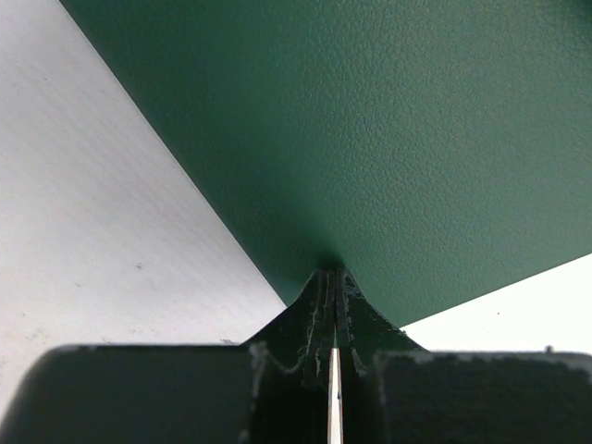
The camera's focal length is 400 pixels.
<question>Give the depth of the spot at (549, 211) relative to the camera. (Unit: centimeters) No need to be exact. Write numbers in words.</question>
<answer>Fourteen centimetres.</answer>
<question>Is the spot at (46, 180) at less than 30 centimetres from the camera? Reply YES or NO.</question>
<answer>YES.</answer>
<question>For this image, determine the depth of the spot at (262, 308). (Unit: centimeters) No need to be exact. Write numbers in words.</question>
<answer>Sixteen centimetres.</answer>
<question>camera to the spot at (590, 126) distance pls
(Unit: centimeters) No need to be exact. Write numbers in words.</question>
<answer>Twelve centimetres.</answer>
<question>Guess how far the spot at (176, 275) is from the lens. (Unit: centimeters) No need to be exact. Write numbers in words.</question>
<answer>Fifteen centimetres.</answer>
<question>the depth at the spot at (230, 270), in centimeters? No need to be exact. Write numbers in words.</question>
<answer>Fifteen centimetres.</answer>
<question>distance from the spot at (46, 180) to the spot at (230, 270), in centimeters? No need to be exact. Write numbers in words.</question>
<answer>Seven centimetres.</answer>
